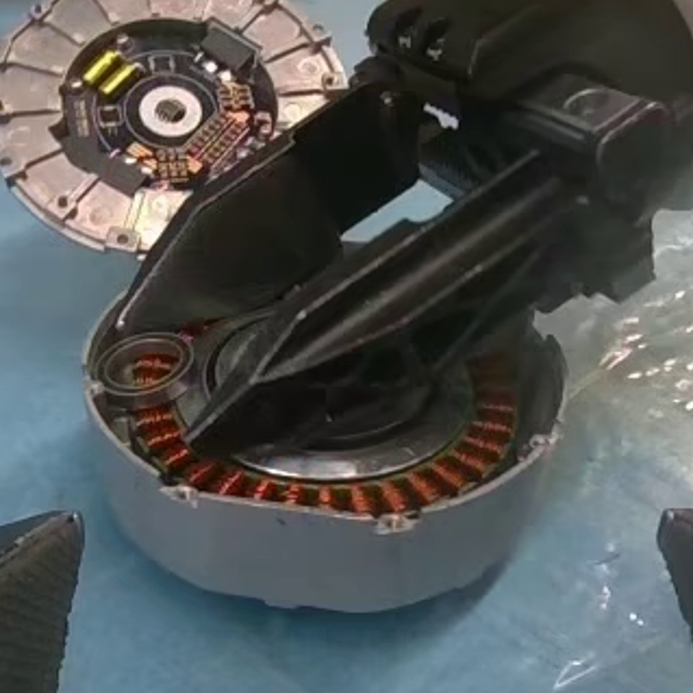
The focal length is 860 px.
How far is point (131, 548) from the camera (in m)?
0.177
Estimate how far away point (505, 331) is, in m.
0.153
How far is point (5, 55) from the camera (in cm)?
20.6
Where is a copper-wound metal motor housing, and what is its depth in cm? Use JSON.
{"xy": [396, 522], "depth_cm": 14.1}
